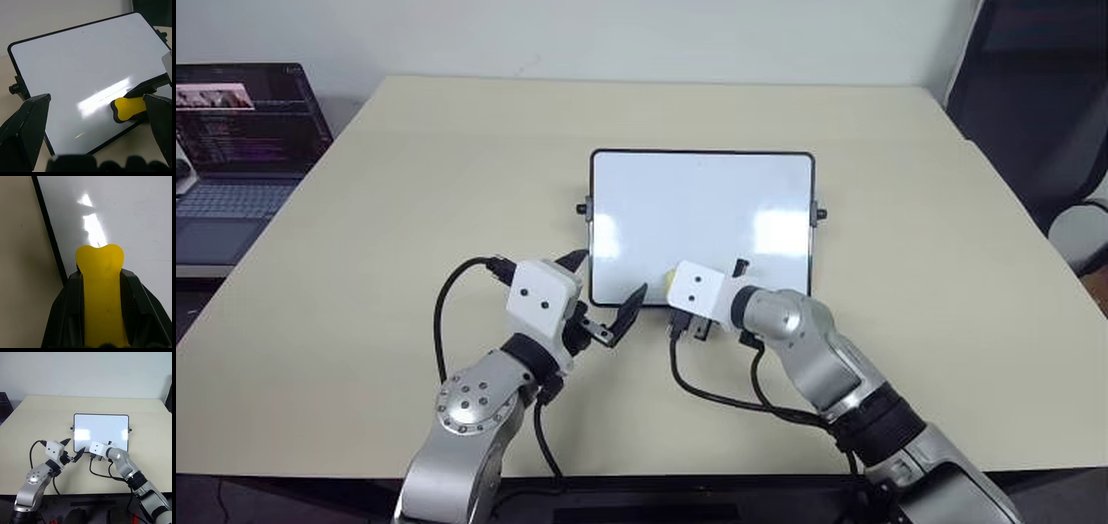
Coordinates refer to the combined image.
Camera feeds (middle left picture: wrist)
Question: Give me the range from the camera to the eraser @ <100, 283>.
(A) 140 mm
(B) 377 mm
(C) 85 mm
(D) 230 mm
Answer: (C)

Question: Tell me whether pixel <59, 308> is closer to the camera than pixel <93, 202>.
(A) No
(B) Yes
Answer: (B)

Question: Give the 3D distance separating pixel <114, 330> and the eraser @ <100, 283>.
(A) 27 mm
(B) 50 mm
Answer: (A)

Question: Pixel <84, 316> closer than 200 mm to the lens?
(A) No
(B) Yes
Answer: (B)

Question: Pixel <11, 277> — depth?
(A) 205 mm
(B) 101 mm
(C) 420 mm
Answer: (B)

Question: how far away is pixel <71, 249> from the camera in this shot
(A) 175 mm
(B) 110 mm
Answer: (B)

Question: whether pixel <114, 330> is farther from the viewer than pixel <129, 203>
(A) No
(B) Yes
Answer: (A)

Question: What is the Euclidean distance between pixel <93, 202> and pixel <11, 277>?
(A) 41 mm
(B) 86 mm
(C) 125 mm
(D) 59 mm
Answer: (B)

